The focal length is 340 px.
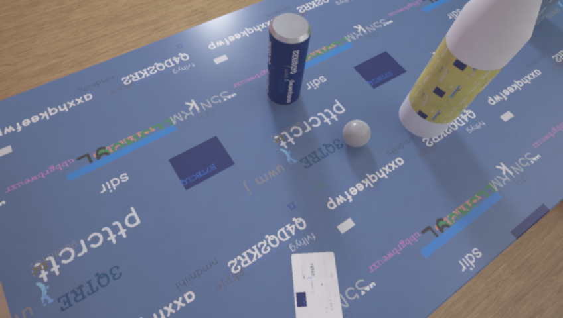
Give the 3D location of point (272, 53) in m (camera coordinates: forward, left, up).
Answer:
(0.438, 0.012, 0.137)

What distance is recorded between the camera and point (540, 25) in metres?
0.652

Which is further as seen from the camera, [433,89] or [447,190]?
[447,190]

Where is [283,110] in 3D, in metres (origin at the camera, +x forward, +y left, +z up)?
(0.520, -0.004, 0.075)

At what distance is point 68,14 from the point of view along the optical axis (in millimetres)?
1824

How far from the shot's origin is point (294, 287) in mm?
402

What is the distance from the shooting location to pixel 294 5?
633 mm

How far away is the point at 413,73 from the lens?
22.56 inches

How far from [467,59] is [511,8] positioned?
0.206 ft

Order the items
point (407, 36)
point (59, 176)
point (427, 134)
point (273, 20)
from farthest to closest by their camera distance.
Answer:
point (407, 36) → point (427, 134) → point (59, 176) → point (273, 20)

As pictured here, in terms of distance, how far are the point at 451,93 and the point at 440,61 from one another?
4.4 cm

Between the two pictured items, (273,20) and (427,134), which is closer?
(273,20)

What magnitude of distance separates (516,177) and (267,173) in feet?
1.197

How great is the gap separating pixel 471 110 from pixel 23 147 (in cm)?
67.2

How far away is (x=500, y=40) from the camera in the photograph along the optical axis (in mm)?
346

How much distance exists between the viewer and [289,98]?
50.6cm

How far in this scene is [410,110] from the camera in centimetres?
49.4

